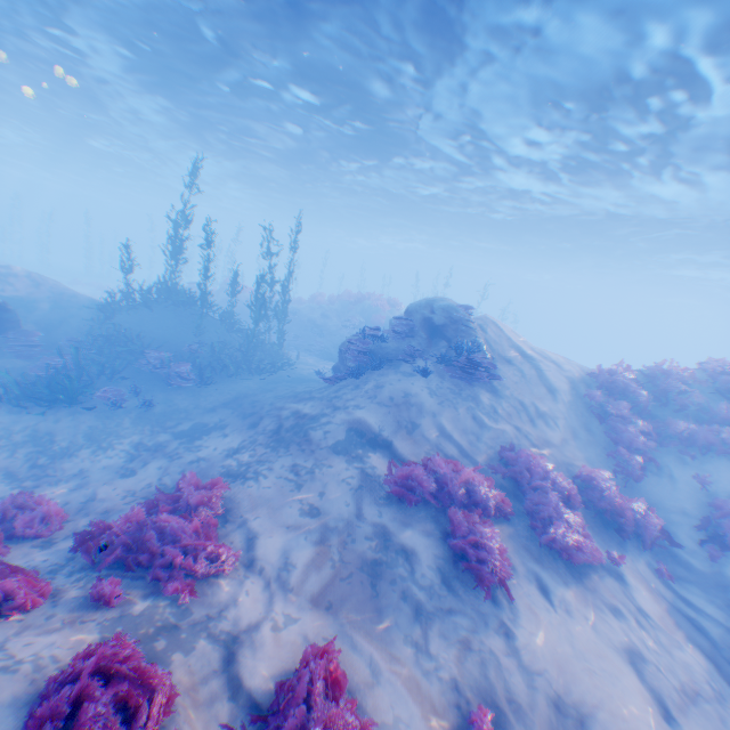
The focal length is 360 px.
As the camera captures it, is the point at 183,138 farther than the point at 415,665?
Yes

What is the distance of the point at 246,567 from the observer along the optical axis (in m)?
6.03

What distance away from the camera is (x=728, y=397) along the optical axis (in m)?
12.0

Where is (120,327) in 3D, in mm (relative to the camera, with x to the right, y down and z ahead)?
(-10029, -1519, 14961)

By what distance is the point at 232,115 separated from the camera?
20.7 metres

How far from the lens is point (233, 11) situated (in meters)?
12.2

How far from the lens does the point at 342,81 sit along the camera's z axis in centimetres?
1511

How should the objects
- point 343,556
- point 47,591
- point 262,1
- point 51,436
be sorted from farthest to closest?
point 262,1 → point 51,436 → point 343,556 → point 47,591

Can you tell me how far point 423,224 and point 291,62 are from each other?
2659 centimetres

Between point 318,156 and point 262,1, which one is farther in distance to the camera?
point 318,156

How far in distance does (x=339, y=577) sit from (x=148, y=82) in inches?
956

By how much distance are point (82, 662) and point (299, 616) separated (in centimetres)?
284

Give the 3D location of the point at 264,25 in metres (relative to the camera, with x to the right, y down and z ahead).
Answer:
(-3.49, -11.74, 12.62)

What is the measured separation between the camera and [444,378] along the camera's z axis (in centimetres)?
1158

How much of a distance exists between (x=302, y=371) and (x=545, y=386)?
426 inches

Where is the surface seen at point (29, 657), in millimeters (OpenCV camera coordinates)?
(-3331, 2901, 3619)

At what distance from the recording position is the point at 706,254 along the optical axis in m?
30.2

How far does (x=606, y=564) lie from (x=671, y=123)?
15.9 m

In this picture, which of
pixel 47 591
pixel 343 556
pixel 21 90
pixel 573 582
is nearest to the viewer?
pixel 47 591

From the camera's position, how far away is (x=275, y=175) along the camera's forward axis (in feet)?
102

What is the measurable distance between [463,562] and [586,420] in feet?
25.0

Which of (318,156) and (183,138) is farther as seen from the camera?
(183,138)

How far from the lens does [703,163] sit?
1608cm
